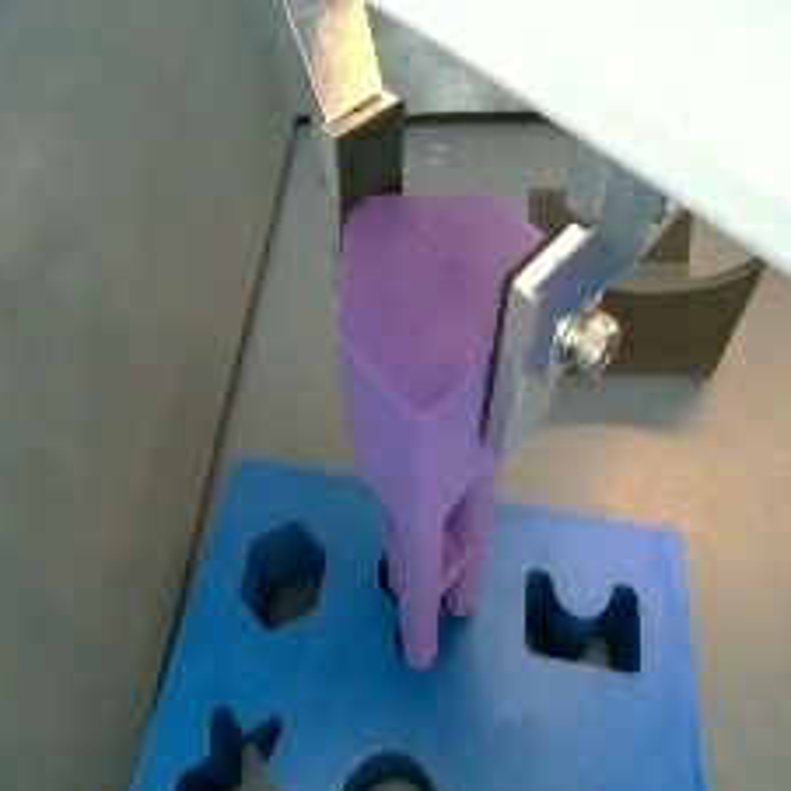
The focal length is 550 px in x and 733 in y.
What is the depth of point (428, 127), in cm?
50.6
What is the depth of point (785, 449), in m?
0.340
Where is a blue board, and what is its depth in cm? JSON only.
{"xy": [512, 729], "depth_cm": 22.9}
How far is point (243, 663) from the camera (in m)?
0.246
